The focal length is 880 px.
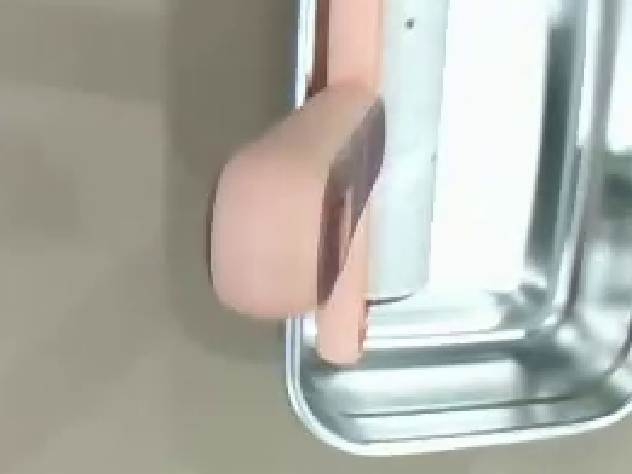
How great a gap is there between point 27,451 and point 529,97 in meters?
0.209

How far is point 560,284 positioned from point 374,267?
0.097 metres

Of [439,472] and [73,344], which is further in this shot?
[439,472]

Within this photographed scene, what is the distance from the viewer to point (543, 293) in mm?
311

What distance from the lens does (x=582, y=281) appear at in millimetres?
304

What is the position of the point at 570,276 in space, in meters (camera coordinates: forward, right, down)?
(0.306, 0.091, 0.014)

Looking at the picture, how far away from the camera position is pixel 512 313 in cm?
31.1

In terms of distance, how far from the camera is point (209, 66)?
0.865 feet

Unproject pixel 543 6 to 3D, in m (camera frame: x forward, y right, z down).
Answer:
(0.285, 0.078, -0.078)

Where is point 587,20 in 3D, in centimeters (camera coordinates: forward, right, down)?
(28.6, 9.3, -7.4)

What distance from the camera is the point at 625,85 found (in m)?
0.279

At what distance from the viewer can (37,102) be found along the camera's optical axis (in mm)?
253

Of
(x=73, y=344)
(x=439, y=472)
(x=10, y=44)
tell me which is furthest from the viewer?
(x=439, y=472)

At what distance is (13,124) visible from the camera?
25.3 centimetres

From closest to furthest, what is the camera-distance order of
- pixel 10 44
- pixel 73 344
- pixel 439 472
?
pixel 10 44
pixel 73 344
pixel 439 472

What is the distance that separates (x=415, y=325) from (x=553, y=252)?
0.186 feet

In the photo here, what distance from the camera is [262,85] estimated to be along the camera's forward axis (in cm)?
26.9

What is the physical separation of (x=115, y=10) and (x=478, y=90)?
0.395 ft

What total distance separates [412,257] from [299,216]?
0.451ft

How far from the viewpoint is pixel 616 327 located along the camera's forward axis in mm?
285

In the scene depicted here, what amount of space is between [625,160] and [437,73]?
8.5cm

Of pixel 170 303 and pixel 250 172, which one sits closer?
pixel 250 172

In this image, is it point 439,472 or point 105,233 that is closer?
point 105,233
